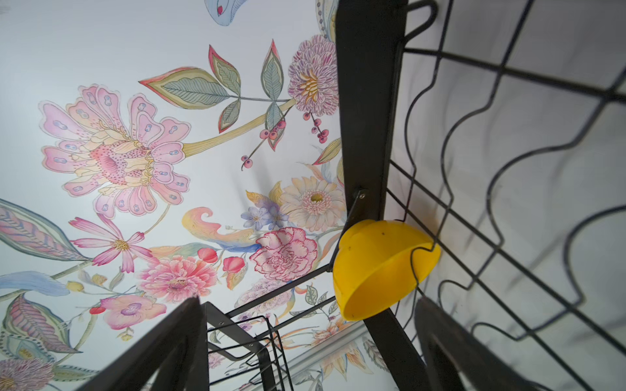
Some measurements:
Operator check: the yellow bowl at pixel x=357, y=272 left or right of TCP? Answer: Right.
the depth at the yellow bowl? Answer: 0.183 metres.
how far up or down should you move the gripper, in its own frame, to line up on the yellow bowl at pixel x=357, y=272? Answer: Down: 0.055 metres.
